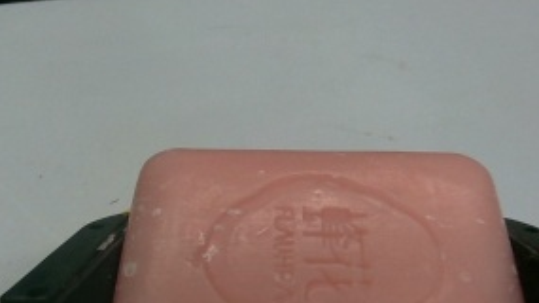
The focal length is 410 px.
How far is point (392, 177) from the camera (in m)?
0.082
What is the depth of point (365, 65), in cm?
28.3
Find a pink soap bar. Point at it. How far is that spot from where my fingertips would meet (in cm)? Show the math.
Where the fingertips would meet: at (299, 239), depth ≈ 11.4 cm
Pink soap bar: at (318, 294), depth ≈ 7.2 cm
Forward = object depth - fingertip depth = 7.2 - 11.4 = -4.2 cm
Right of the fingertips ≈ 0.0 cm
Down from the fingertips ≈ 0.7 cm
Straight-line distance = √(forward² + right² + down²) = √((-4.2)² + 0.0² + 0.7²) = 4.3 cm
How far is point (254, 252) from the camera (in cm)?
7.6
